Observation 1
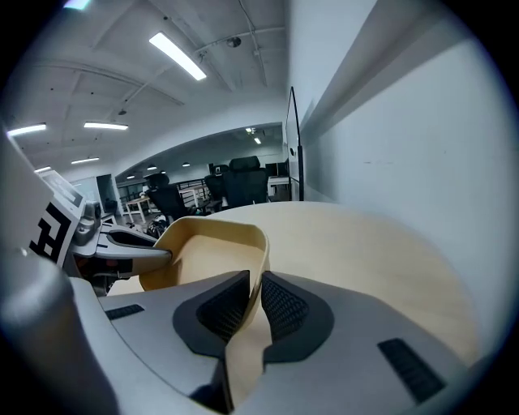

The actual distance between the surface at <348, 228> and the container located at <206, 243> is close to 1.5 feet.
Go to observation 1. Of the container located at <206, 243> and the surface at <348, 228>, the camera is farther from the surface at <348, 228>.
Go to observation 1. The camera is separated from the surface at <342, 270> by 0.7 feet.
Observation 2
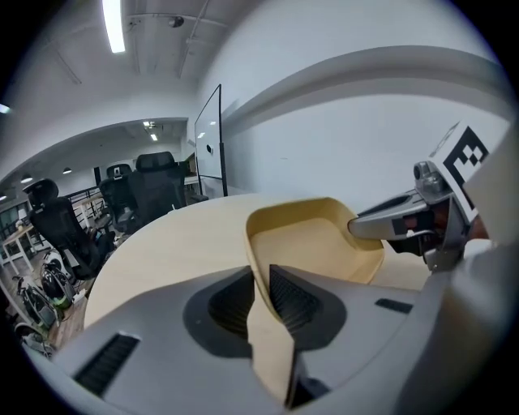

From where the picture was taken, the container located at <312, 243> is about 0.5 feet away.
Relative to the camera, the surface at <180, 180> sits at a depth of 3.3 feet.
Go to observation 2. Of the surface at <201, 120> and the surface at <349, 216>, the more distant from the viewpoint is the surface at <201, 120>.
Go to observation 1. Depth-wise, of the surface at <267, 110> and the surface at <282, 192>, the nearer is the surface at <267, 110>.
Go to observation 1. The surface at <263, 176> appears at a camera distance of 4.3 feet.
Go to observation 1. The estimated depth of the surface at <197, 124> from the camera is 8.8 feet.
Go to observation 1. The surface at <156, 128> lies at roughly 9.0 feet from the camera.
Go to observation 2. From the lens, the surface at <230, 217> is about 1.6 feet away.
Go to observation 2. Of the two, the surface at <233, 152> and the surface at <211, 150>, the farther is the surface at <233, 152>.
